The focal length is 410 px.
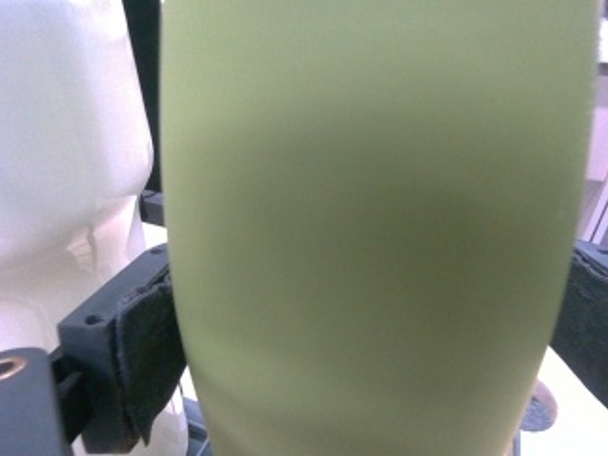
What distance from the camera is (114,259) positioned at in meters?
0.107

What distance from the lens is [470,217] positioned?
4.8 centimetres

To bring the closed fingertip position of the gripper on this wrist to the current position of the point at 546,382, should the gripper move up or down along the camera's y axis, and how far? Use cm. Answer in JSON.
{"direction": "down", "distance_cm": 10.2}

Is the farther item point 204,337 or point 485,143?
point 204,337

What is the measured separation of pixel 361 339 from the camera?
57 millimetres

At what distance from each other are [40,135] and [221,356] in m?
0.063

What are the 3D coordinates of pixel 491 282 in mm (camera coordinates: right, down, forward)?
(24, 7, 52)

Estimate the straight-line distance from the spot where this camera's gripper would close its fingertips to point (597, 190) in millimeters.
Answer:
1529

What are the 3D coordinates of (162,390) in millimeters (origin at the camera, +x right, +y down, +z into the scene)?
(-26, 30, 79)

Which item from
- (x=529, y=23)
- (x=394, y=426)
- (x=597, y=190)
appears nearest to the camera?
(x=529, y=23)

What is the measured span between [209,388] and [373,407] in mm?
30

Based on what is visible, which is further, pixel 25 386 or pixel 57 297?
pixel 57 297

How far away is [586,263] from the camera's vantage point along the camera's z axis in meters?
0.075

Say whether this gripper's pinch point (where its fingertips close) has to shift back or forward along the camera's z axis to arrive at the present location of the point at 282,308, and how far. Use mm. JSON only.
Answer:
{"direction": "back", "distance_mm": 53}

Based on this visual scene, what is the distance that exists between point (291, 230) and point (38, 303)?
0.086 metres

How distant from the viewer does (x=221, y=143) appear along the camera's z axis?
0.169ft

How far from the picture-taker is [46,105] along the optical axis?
0.297ft

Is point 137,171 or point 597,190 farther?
point 597,190

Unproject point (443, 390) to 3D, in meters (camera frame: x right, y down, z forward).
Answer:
(0.021, 0.024, 0.060)

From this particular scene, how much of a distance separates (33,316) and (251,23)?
0.092m

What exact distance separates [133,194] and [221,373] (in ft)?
0.225

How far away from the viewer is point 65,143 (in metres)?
0.096

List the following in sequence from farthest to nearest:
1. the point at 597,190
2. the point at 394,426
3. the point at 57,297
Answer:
1. the point at 597,190
2. the point at 57,297
3. the point at 394,426

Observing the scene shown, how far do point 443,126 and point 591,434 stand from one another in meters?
0.301

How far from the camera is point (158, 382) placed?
77mm

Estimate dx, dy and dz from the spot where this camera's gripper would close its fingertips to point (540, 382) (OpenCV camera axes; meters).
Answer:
(0.152, 0.102, 0.170)

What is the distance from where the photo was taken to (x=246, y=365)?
6.6 cm
